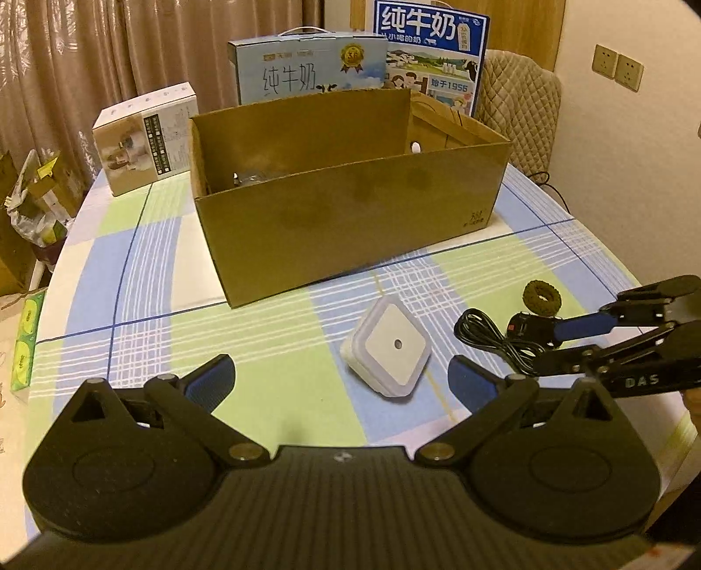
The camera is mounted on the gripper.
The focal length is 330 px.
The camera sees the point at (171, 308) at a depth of 0.305 meters.
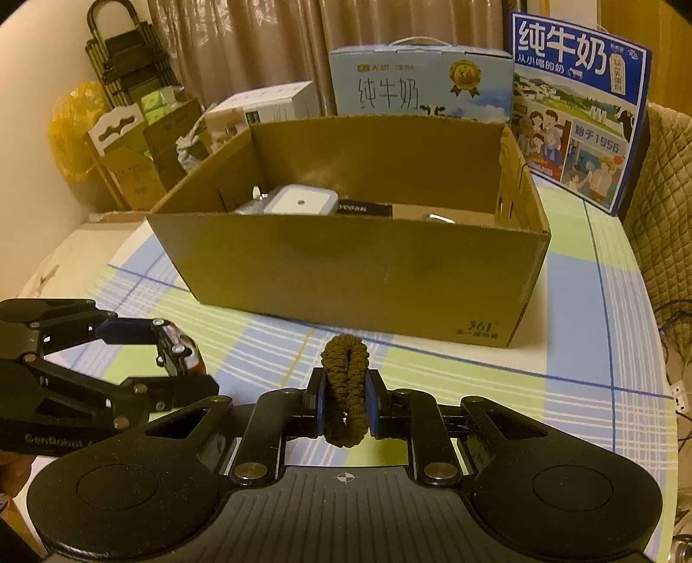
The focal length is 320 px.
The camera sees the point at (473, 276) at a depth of 0.210 meters.
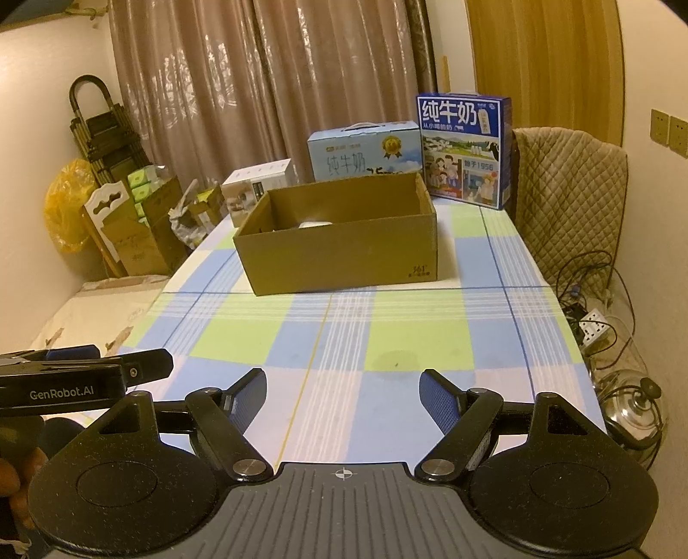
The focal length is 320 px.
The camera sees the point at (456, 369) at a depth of 0.393 meters.
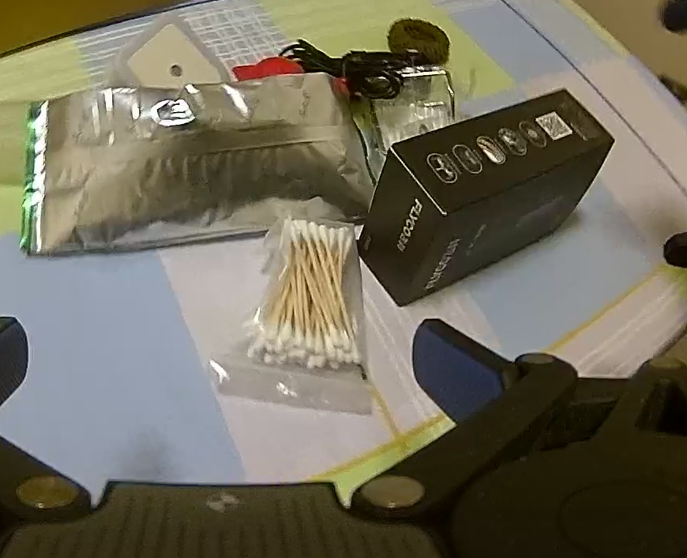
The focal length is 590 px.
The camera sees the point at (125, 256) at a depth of 0.290 meters.
